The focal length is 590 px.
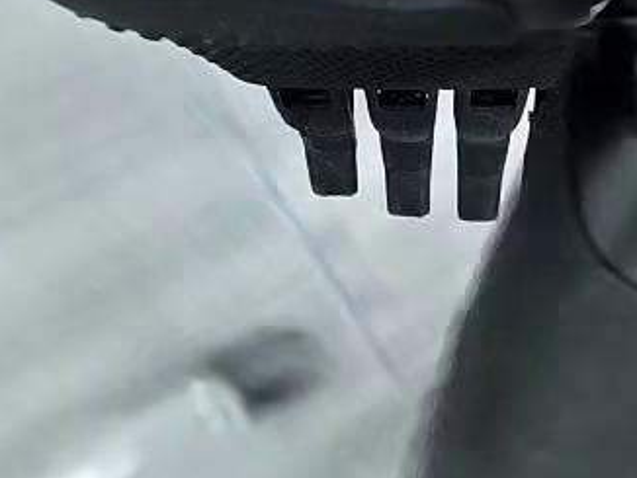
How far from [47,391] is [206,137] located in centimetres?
26.0

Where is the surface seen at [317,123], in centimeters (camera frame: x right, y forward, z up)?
(0.0, 13.6, 2.6)

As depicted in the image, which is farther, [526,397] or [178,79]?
[178,79]

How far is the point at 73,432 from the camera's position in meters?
0.59

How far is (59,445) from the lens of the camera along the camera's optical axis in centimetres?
58.5

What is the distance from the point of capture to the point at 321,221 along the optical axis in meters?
0.62

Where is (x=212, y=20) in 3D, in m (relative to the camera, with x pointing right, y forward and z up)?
(-0.011, 0.063, 0.022)

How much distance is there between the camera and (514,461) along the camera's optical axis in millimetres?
69

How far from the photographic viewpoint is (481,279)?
0.07m

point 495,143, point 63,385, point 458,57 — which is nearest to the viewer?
point 458,57

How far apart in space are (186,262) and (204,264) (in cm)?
1.6

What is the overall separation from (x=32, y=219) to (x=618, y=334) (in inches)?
24.74

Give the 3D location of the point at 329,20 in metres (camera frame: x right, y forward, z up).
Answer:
(0.001, 0.060, 0.022)

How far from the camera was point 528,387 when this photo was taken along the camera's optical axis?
0.207 ft

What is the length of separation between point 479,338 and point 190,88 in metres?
0.60

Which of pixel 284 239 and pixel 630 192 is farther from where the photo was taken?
pixel 284 239

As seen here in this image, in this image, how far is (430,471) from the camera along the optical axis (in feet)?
0.28

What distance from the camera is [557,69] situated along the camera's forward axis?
2.93 inches

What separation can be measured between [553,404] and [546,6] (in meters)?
0.04

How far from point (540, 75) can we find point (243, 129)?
568 millimetres

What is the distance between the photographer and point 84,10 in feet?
0.23

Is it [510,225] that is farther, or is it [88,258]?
[88,258]

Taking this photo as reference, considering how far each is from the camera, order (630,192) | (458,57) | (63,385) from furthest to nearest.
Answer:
(63,385), (458,57), (630,192)
